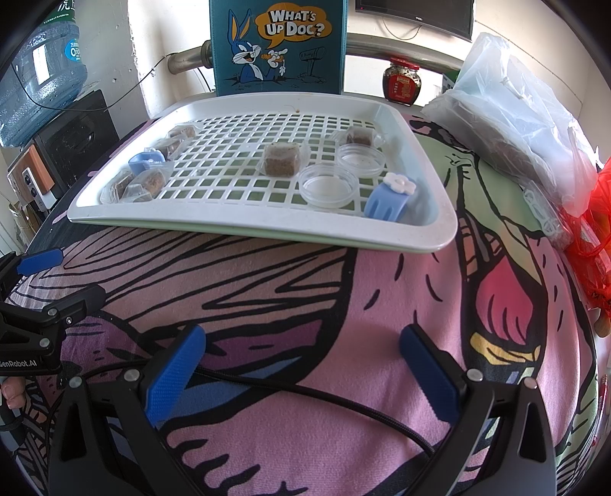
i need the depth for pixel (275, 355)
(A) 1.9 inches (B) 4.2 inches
B
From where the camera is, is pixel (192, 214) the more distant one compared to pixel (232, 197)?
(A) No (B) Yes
A
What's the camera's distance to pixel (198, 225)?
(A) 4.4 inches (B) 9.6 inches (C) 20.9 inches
A
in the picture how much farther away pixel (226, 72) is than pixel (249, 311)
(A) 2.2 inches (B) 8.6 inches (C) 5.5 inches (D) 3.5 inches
B
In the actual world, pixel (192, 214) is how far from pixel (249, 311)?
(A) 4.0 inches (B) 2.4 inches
B
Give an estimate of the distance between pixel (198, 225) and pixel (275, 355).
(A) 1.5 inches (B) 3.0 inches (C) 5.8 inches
B
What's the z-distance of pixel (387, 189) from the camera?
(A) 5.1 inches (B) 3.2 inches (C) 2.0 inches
A
